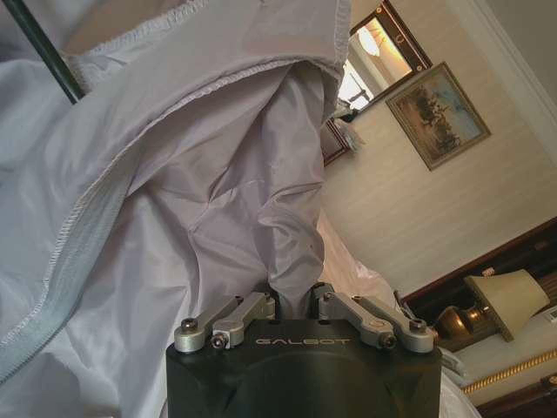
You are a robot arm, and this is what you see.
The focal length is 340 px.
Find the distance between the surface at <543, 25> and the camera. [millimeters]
roughly 2560 millimeters

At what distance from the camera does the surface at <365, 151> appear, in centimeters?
roughly 345.5 centimeters

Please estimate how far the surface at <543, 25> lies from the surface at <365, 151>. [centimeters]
roughly 163.8 centimeters

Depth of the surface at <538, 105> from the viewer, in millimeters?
roughly 3049 millimeters

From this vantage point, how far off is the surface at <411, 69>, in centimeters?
roughly 320.8 centimeters

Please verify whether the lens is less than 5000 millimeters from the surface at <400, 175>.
yes

